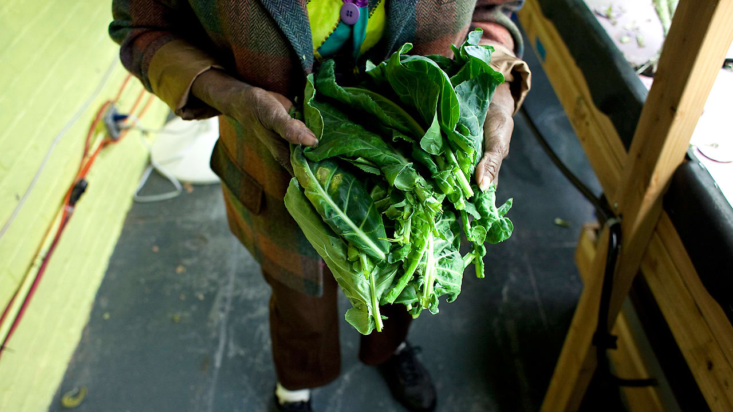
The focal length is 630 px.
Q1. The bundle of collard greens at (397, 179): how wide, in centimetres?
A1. About 31.8 cm.

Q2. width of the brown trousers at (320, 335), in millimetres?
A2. About 309 mm.

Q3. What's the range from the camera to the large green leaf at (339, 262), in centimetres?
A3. About 89.2 cm.

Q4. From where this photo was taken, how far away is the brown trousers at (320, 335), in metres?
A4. About 1.398 m.

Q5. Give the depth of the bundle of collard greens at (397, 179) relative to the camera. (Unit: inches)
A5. About 33.9 in.

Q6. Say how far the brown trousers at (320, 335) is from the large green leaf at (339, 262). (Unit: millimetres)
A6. About 551 mm.

